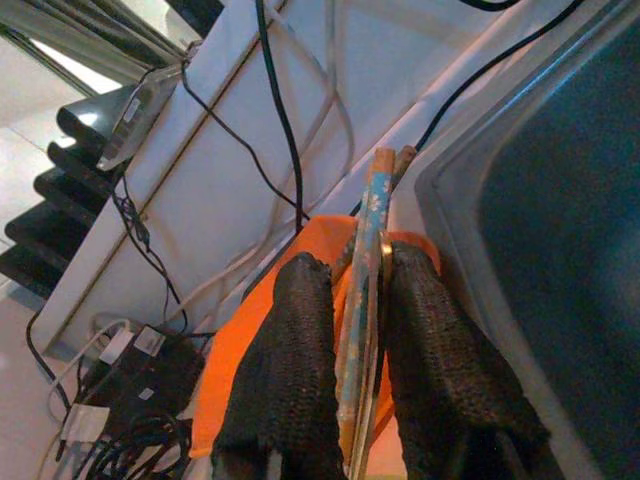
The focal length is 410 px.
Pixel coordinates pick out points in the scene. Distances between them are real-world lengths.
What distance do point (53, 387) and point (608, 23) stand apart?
0.747m

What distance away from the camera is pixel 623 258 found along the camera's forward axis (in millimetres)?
327

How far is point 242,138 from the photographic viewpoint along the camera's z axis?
0.427 m

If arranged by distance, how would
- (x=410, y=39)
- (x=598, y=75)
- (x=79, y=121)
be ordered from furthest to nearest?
(x=79, y=121) > (x=410, y=39) > (x=598, y=75)

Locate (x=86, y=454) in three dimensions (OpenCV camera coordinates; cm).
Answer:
(-30.6, 27.7, 51.7)

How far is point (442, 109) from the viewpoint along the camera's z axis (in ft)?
1.321

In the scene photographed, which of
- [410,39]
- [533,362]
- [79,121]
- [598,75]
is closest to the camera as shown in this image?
[533,362]

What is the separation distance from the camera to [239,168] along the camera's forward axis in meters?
0.446

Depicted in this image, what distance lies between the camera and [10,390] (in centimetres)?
58.0

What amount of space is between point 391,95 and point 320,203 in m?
0.143

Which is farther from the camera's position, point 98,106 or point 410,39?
point 98,106

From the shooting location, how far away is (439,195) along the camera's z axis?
1.100 feet

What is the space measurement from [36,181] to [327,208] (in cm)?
41.6

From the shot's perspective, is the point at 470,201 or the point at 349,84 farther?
the point at 349,84

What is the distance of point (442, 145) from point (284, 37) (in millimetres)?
181

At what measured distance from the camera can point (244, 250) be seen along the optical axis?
1.680 ft

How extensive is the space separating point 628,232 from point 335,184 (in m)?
0.281

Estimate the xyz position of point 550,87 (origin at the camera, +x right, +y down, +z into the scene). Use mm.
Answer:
(176, -119, 305)

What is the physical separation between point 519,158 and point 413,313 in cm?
28.6

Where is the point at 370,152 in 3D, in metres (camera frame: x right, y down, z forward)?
(0.053, -0.098, 0.439)

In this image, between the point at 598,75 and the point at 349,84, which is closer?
the point at 598,75

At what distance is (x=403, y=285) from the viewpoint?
80 millimetres

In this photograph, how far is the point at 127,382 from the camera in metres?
0.520
